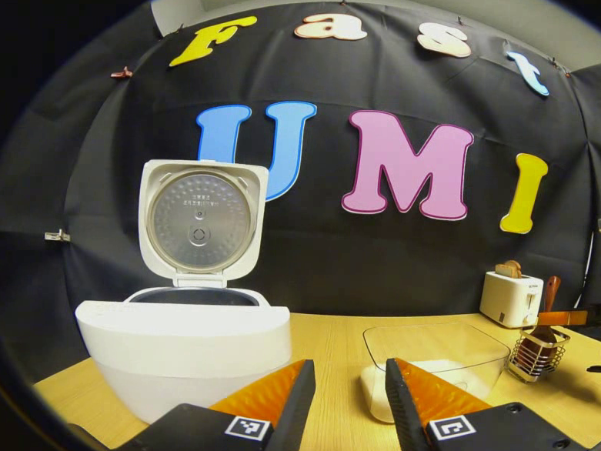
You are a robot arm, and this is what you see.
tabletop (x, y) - <335, 352>
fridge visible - No
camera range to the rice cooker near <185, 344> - 6 in
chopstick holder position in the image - <538, 352>
